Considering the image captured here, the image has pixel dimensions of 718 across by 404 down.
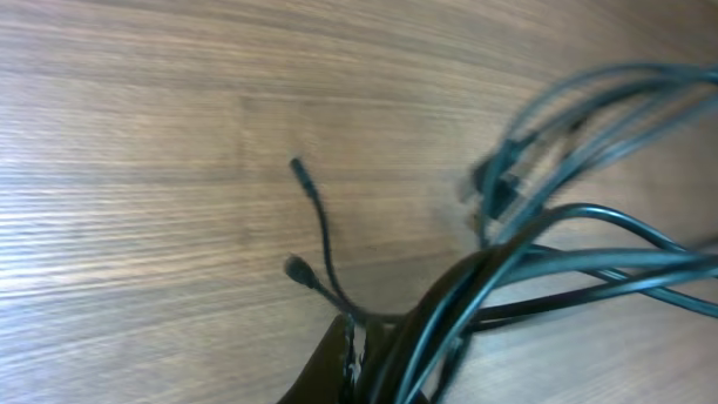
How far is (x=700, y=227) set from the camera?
491mm

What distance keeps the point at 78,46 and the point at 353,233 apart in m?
0.172

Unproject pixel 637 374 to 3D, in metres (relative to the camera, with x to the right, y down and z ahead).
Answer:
(0.273, 0.168, 0.366)

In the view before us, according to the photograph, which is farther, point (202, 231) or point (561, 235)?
point (561, 235)

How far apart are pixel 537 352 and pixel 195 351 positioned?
0.843 feet

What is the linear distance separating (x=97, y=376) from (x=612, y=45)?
578mm

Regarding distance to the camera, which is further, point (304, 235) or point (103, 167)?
point (304, 235)

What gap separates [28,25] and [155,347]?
0.160 meters

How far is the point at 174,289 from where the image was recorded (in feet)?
0.609

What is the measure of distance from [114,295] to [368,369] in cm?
15.6

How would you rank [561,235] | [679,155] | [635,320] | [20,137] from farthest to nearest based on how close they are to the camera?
1. [679,155]
2. [635,320]
3. [561,235]
4. [20,137]

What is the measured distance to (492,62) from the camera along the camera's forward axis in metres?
0.335

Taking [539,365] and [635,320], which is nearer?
[539,365]

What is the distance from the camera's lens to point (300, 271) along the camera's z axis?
0.715ft

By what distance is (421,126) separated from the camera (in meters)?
0.281

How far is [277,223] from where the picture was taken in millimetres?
216

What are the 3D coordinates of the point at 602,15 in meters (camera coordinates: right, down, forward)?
(0.296, -0.226, 0.454)

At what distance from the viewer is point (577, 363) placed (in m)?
0.325

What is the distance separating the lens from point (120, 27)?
0.193 metres

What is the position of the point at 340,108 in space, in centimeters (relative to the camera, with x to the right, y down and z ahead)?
(-1.2, -6.1, 25.0)

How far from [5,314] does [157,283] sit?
5.5cm

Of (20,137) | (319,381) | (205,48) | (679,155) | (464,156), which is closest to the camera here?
(319,381)

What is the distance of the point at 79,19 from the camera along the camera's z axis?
18.5cm
